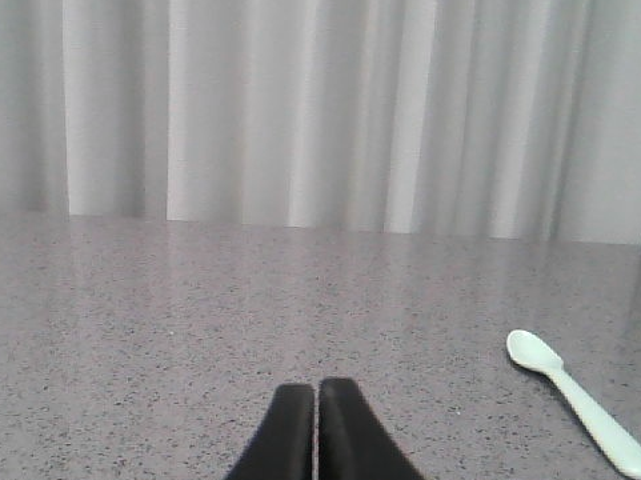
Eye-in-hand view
Aligning the TCP with the spoon at (580, 402) requires a shift to the right.
To be level with the spoon at (580, 402), the gripper must still advance 234 millimetres.
